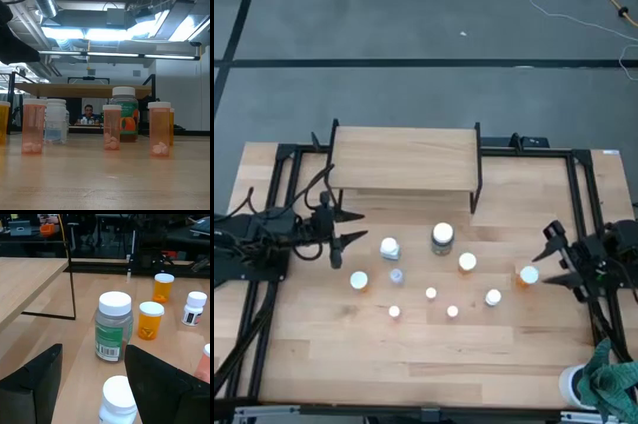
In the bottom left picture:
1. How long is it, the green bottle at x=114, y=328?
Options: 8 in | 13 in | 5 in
5 in
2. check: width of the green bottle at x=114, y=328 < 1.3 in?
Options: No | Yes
No
